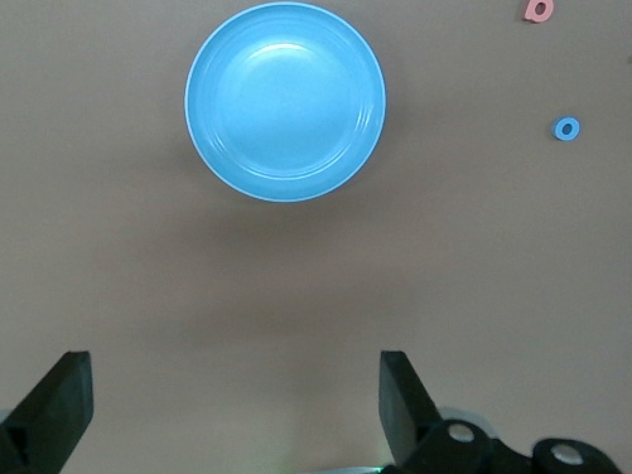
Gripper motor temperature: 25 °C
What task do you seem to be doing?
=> Possibly picking up tabletop objects
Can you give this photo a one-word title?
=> Tabletop
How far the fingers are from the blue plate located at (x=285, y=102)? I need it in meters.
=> 0.364m
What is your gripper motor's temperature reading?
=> 25 °C
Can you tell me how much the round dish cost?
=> No, I can't tell its price from a photo.
